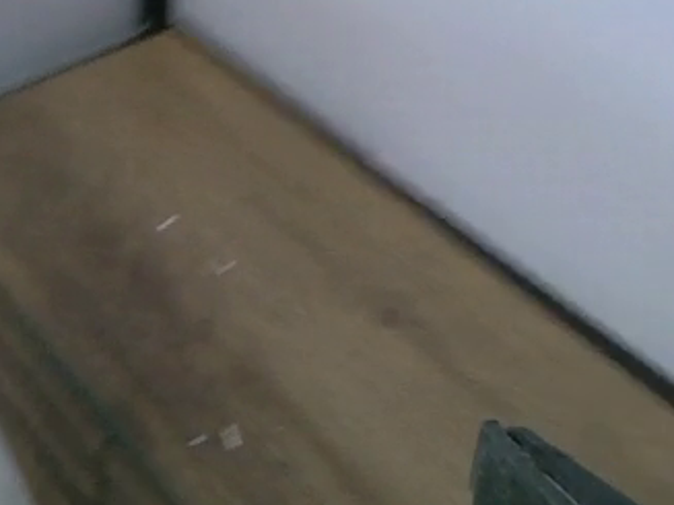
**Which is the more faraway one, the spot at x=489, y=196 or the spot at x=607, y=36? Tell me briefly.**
The spot at x=489, y=196 is the more distant one.

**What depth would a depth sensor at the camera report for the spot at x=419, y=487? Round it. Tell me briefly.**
It's 49cm away.

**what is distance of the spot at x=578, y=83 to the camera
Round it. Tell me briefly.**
Close to 54cm.

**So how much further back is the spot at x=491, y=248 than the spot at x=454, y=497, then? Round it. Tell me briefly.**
17cm, approximately.

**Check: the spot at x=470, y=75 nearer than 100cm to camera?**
Yes

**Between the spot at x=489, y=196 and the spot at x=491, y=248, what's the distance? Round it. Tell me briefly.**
Roughly 5cm in a straight line.

